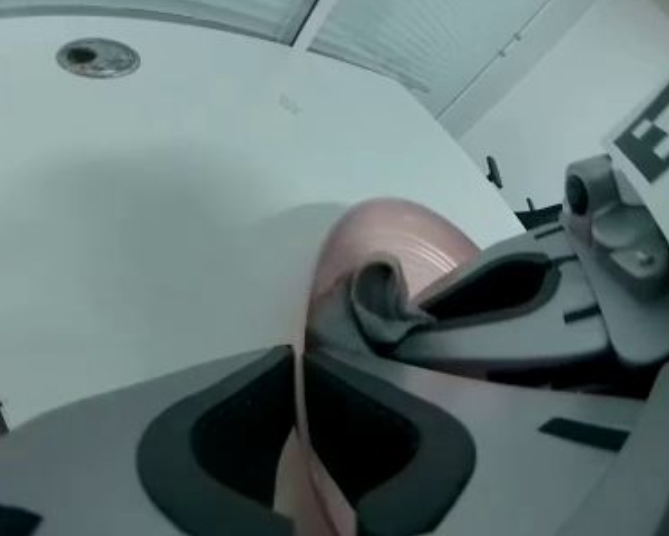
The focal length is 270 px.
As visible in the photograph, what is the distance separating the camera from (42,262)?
75mm

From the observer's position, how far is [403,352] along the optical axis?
128 mm

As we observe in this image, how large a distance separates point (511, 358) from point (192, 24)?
0.426 meters

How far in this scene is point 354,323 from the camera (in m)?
0.136

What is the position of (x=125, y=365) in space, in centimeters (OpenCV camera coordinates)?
(-7.8, 4.1, 8.6)

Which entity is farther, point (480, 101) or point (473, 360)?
point (480, 101)

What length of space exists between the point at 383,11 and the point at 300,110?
363 millimetres

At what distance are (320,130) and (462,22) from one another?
71.0 centimetres

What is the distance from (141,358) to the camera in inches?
3.60

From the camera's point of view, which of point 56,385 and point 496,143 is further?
point 496,143

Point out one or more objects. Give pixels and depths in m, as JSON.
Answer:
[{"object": "cloth", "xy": [379, 296], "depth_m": 0.139}]

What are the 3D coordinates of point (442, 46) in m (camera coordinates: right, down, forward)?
(0.336, -0.609, 0.607)

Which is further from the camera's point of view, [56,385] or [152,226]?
[152,226]

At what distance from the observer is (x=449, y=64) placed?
738 mm

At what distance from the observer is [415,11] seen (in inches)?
16.41

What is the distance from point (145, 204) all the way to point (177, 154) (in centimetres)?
4.4

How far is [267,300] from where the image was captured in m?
0.139

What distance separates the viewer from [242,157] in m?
0.169
